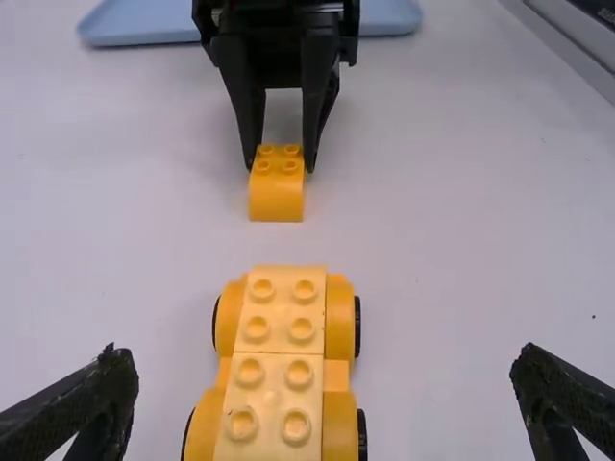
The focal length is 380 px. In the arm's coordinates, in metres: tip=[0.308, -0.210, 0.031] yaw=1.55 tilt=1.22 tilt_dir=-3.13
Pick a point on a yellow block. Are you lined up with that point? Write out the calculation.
Yellow block: pixel (279, 168)
Going straight down, the gripper lands at: (326, 412)
Error right in the picture: about -0.026 m
Error up in the picture: about 0.141 m
Picture right, in the arm's axes = (cos(yaw), sin(yaw)) = (cos(1.55), sin(1.55)) = (0.021, 1.000)
Picture up, in the arm's axes = (-sin(yaw), cos(yaw)) = (-1.000, 0.021)
Move = error right * picture right + error up * picture up = -0.026 * (0.021, 1.000) + 0.141 * (-1.000, 0.021) = (-0.142, -0.023) m
Target = tip + move = (0.308, -0.210) + (-0.142, -0.023) = (0.166, -0.233) m
Distance to move = sqrt((-0.142)^2 + (-0.023)^2) = 0.144 m
Lined up (within 0.02 m)? 0.144 >= 0.02, so no
